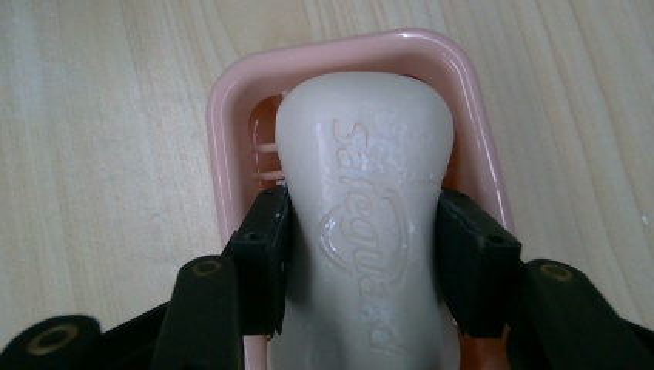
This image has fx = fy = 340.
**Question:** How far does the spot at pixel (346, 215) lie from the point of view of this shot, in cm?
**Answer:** 6.8 cm

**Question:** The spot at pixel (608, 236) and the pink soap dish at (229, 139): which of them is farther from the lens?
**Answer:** The spot at pixel (608, 236)

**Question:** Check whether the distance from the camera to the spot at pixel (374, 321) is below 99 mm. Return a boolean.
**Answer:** True

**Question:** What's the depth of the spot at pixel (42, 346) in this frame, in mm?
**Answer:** 48 mm

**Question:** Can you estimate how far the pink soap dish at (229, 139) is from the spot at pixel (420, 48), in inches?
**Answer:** 2.5 in

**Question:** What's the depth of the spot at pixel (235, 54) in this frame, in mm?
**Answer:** 138 mm

